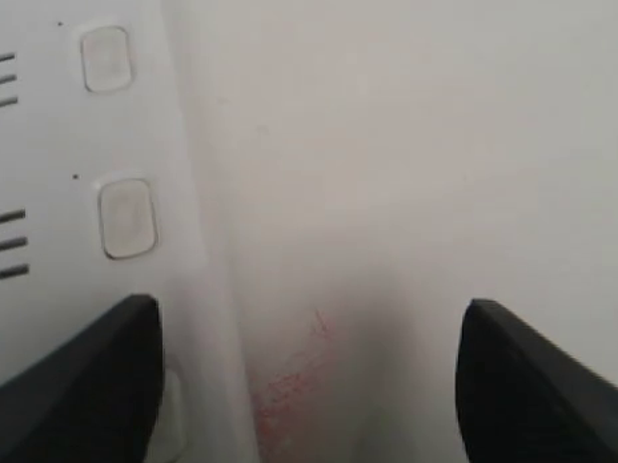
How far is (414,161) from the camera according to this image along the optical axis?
0.17 meters

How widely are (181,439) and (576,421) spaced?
76mm

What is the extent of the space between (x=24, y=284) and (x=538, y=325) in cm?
11.6

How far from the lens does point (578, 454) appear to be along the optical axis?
0.249 ft

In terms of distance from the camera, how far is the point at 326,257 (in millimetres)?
166

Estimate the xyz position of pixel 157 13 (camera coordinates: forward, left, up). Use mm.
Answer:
(160, 37, 54)

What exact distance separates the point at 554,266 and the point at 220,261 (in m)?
0.08

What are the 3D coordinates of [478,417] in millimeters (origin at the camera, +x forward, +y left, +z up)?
(111, -28, -31)

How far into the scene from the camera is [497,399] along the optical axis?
0.10 m

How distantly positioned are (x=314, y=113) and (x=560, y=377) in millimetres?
107

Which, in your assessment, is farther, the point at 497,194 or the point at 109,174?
the point at 497,194

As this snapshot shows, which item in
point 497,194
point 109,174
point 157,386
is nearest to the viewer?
point 157,386

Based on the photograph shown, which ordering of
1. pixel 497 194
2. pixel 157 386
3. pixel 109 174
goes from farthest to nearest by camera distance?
pixel 497 194 > pixel 109 174 > pixel 157 386

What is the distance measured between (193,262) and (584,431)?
8.6cm

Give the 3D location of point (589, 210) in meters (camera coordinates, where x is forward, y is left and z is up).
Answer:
(0.167, -0.070, 0.005)

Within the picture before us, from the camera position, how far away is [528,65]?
180 millimetres

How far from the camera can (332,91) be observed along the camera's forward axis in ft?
0.59

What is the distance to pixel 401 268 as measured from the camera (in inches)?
6.46

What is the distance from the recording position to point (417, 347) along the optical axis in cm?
15.8

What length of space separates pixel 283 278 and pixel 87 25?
78mm

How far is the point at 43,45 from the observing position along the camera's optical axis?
156 mm
